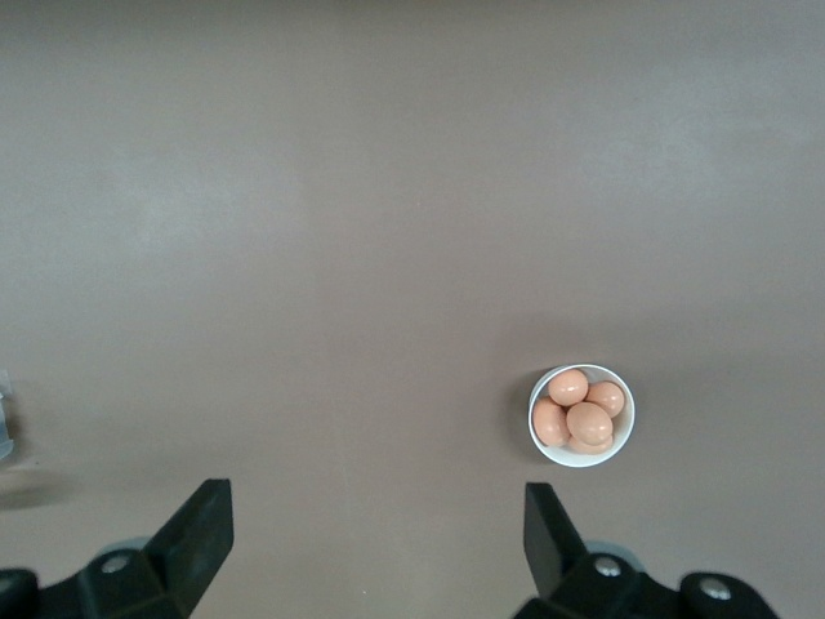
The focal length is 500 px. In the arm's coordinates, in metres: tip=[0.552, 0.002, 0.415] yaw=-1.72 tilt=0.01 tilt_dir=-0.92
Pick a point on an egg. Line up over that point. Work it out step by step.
Egg: pixel (569, 386)
Going straight down, the gripper lands at: (400, 323)
Error right in the picture ≈ 0.185 m
Error up in the picture ≈ -0.067 m
Picture right, in the arm's axes = (cos(yaw), sin(yaw)) = (cos(-1.72), sin(-1.72)) = (-0.149, -0.989)
Picture up, in the arm's axes = (-sin(yaw), cos(yaw)) = (0.989, -0.149)
Move = error right × picture right + error up × picture up = 0.185 × (-0.149, -0.989) + (-0.067) × (0.989, -0.149) = (-0.094, -0.173) m
New position = tip + move = (0.552, 0.002) + (-0.094, -0.173) = (0.458, -0.171) m
Distance to move = √((-0.094)² + (-0.173)²) = 0.197 m
Lined up already (within 0.02 m)? 0.197 ≥ 0.02, so no
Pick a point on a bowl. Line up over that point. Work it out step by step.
Bowl: pixel (562, 454)
Going straight down, the gripper lands at: (400, 323)
Error right in the picture ≈ 0.182 m
Error up in the picture ≈ -0.148 m
Picture right, in the arm's axes = (cos(yaw), sin(yaw)) = (cos(-1.72), sin(-1.72)) = (-0.149, -0.989)
Picture up, in the arm's axes = (-sin(yaw), cos(yaw)) = (0.989, -0.149)
Move = error right × picture right + error up × picture up = 0.182 × (-0.149, -0.989) + (-0.148) × (0.989, -0.149) = (-0.173, -0.158) m
New position = tip + move = (0.552, 0.002) + (-0.173, -0.158) = (0.379, -0.156) m
Distance to move = √((-0.173)² + (-0.158)²) = 0.234 m
Lined up already (within 0.02 m)? 0.234 ≥ 0.02, so no
